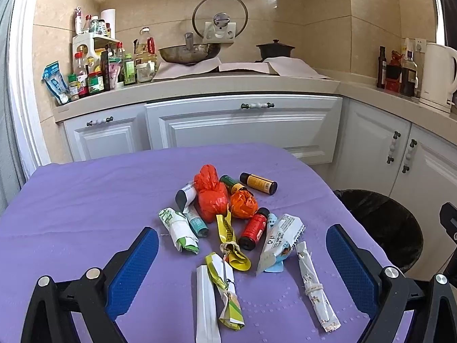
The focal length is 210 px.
The red bag located at [211, 190] measures 44 mm across.
The image puts the red bag located at [211, 190] at a depth of 310 mm.
The pot located at [269, 50] lies at a distance from the red bag located at [211, 190] of about 890 mm.
